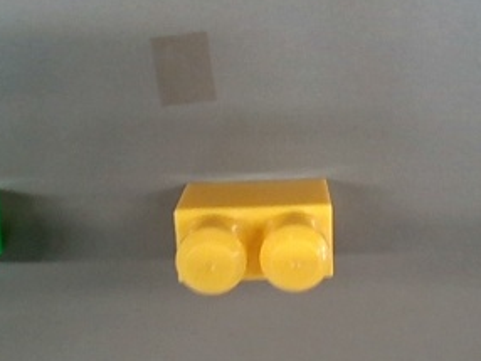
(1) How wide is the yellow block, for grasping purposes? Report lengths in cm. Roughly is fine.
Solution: 6 cm
